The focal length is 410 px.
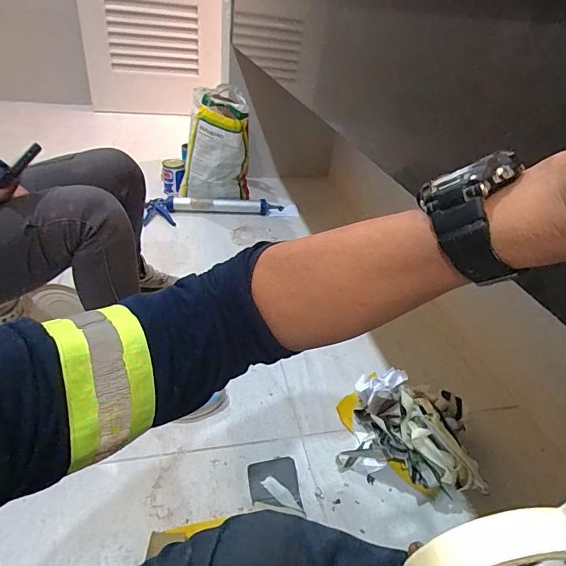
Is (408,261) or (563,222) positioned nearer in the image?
(563,222)

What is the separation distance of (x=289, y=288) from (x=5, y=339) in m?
0.17

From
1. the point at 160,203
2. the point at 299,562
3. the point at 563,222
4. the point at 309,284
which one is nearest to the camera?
the point at 563,222

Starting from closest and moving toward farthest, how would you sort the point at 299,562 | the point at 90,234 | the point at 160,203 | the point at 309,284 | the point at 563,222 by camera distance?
the point at 563,222 → the point at 309,284 → the point at 299,562 → the point at 90,234 → the point at 160,203

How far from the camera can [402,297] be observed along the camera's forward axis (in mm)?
256

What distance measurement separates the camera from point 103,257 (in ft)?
2.37

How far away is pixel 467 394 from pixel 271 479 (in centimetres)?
59.6

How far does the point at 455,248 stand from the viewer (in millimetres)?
222

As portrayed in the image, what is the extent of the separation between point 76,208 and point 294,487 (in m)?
0.64

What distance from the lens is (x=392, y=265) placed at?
24.7 centimetres

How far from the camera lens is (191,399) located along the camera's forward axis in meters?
0.30

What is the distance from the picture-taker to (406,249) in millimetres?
240

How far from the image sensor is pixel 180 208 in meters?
1.71

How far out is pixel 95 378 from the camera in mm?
242

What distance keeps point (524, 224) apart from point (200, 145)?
1612 mm

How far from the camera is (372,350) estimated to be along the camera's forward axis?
115.1 cm

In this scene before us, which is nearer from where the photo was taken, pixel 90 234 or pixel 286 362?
pixel 90 234

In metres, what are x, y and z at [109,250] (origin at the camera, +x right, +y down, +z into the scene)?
(-0.299, -0.056, 0.712)

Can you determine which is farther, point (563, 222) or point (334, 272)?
point (334, 272)

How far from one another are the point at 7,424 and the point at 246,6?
2.83 m

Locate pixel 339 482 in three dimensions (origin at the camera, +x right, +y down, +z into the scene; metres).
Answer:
(0.110, 0.391, 0.811)

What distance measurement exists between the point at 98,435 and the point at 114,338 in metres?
0.06

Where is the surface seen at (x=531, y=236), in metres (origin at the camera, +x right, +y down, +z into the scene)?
(0.120, -0.022, 0.198)
